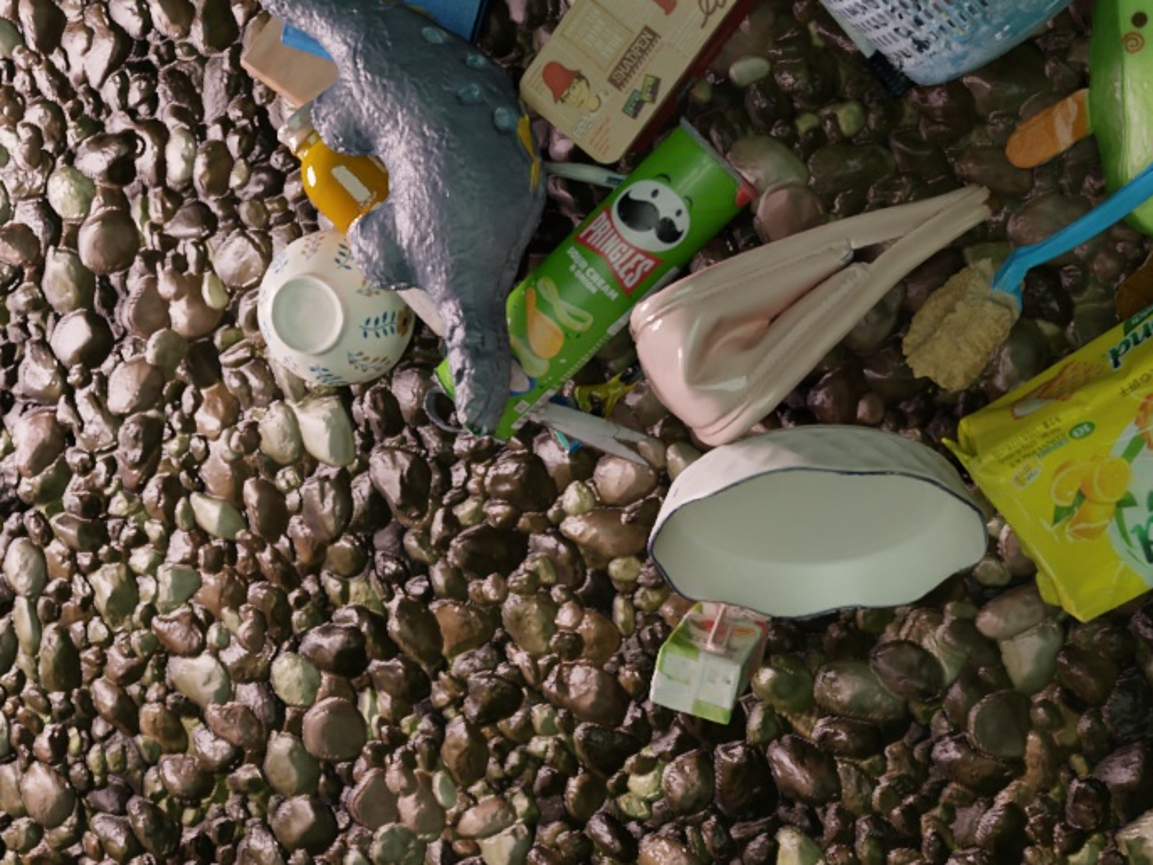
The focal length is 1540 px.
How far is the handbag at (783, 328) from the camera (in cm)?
92.3
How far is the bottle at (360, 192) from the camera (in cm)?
104.5
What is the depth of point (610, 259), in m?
0.965
